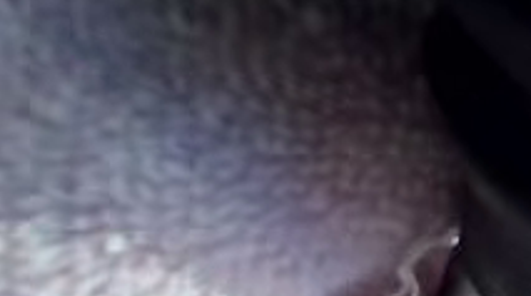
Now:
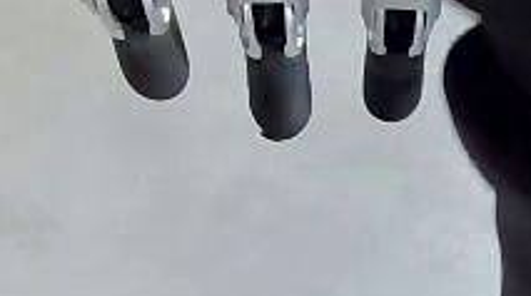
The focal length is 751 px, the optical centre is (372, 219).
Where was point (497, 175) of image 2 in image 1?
on the gripper
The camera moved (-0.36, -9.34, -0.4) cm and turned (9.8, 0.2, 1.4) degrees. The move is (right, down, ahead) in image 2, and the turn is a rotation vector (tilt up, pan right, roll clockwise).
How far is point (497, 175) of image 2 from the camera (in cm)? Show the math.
Match in image 1: it moves with the camera, so can't triangulate
Depth ≈ 6.8 cm
